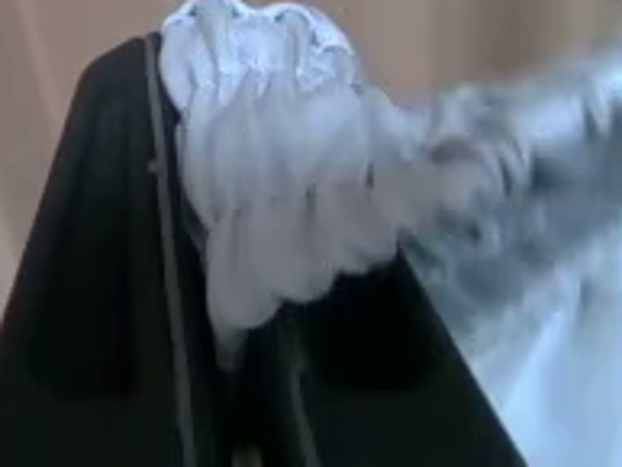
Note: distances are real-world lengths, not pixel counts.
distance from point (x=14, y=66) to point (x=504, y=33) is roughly 47cm
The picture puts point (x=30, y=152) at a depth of 84cm.
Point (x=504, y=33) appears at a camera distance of 101cm.
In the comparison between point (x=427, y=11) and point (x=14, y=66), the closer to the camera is point (x=14, y=66).
